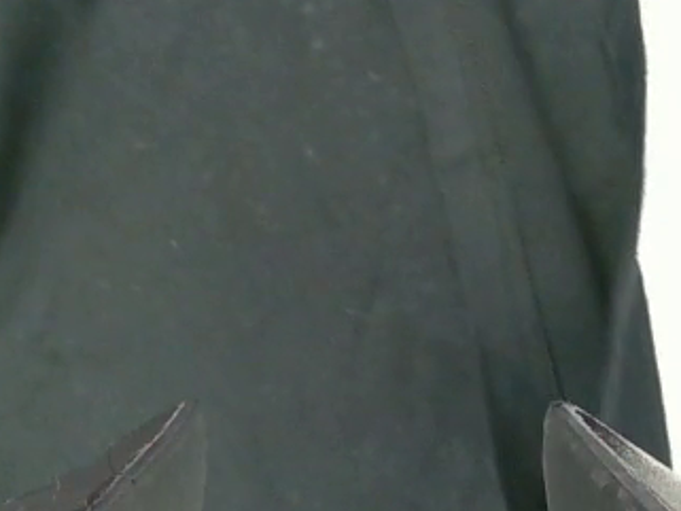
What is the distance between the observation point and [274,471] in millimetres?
254

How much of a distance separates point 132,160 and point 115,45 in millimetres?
33

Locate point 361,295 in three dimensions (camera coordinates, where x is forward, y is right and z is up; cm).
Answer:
(23.8, 0.6, -1.2)

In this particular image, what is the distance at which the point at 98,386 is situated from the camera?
26.8 cm

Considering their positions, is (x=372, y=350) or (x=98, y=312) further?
(x=98, y=312)

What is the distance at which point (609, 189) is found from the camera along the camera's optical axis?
0.21 metres

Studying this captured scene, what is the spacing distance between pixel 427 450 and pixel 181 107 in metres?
0.12

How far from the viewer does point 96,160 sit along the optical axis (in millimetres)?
257

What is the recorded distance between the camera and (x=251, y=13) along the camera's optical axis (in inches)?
9.30

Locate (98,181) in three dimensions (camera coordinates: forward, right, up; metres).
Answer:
(0.257, -0.073, 0.022)

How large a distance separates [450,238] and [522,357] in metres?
0.04

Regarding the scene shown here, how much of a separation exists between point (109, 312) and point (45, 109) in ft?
0.21

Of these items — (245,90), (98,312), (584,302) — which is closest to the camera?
(584,302)

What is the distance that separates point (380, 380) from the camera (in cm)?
24.0

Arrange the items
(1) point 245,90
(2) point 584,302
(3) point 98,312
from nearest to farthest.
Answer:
(2) point 584,302 < (1) point 245,90 < (3) point 98,312

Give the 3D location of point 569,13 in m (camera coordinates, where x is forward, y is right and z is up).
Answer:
(0.212, 0.058, 0.060)

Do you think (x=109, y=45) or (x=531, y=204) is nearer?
(x=531, y=204)

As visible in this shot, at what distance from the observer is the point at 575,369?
222mm

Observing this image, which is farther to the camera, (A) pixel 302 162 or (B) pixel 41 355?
(B) pixel 41 355

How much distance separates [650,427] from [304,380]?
0.324ft

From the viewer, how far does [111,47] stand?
0.820ft

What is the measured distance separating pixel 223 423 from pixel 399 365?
0.06 metres

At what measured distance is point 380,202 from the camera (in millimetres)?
233
